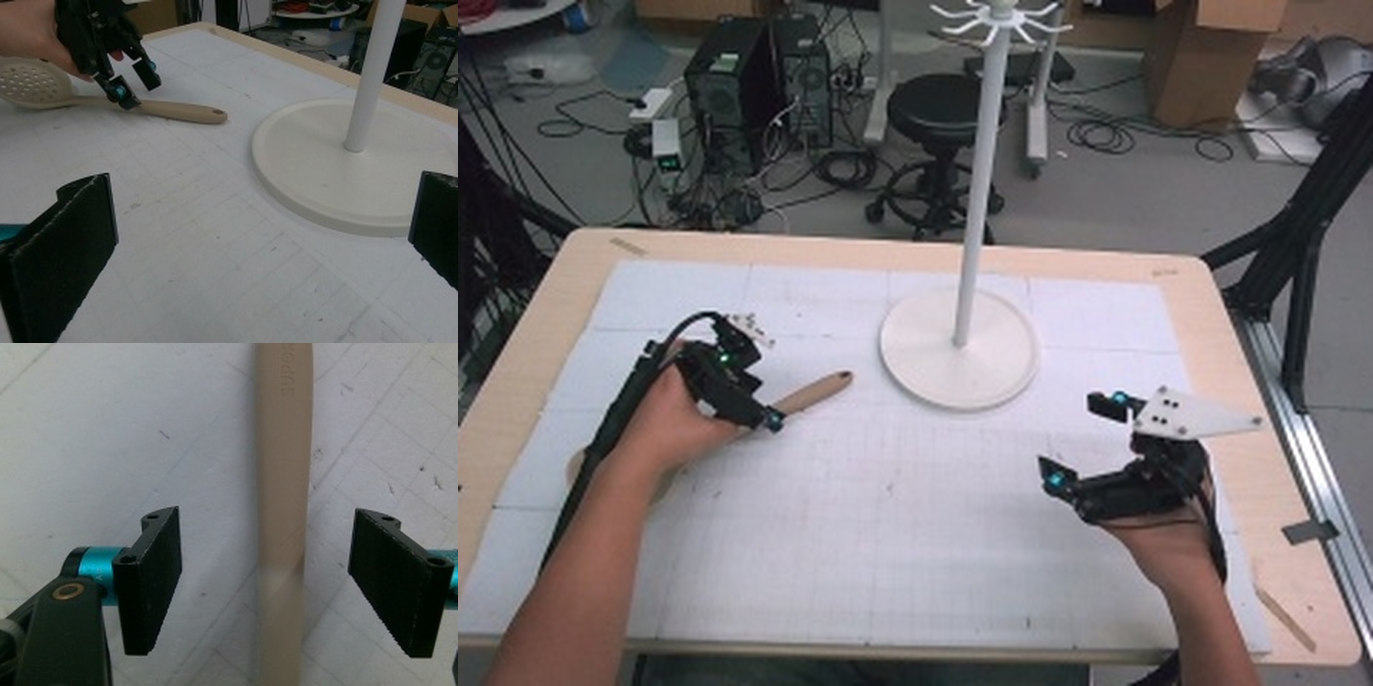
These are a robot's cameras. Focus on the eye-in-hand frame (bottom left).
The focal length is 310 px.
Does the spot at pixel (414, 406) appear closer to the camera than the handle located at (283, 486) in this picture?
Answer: No.
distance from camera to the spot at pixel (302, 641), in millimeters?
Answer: 114 millimeters.
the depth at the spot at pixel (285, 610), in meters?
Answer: 0.090 meters.
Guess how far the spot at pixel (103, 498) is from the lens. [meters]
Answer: 0.120 meters.
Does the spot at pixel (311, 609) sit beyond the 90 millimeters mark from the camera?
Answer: Yes.
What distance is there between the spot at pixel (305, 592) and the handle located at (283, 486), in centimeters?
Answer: 4.4 centimeters.
